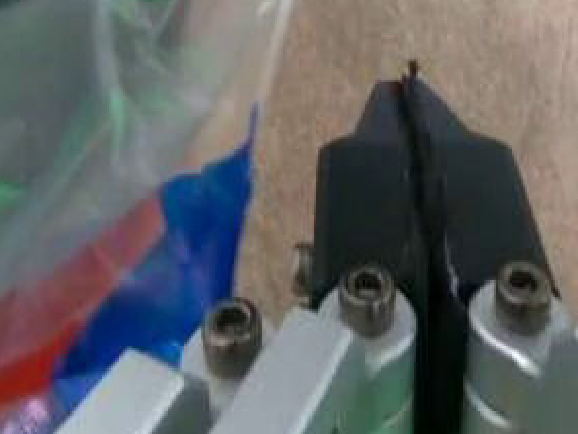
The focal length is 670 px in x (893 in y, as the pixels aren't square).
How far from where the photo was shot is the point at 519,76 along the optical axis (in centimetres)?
52.4

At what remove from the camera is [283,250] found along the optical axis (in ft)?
1.32

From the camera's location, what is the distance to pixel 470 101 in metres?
0.50

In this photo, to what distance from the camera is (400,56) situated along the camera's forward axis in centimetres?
49.5

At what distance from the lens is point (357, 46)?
484 millimetres

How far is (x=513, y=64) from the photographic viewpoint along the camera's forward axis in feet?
1.73

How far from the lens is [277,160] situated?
0.43 m

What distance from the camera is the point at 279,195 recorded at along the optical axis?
1.373ft

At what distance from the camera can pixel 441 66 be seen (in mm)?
506
